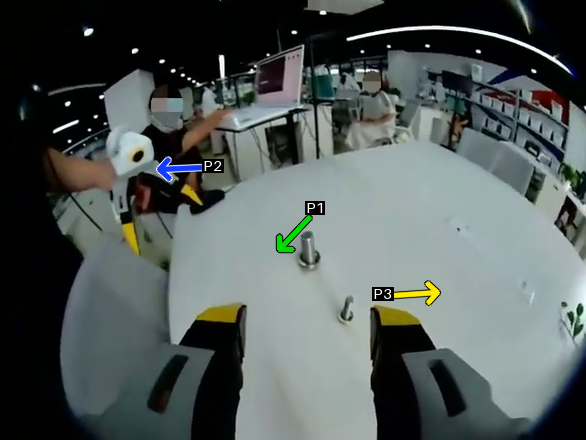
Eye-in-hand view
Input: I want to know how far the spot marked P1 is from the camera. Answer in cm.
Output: 34.8 centimeters
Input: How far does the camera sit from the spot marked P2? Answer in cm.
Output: 27.1 centimeters
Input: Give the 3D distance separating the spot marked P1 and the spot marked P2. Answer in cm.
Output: 26.9 centimeters
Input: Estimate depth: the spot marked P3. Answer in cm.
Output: 23.6 centimeters
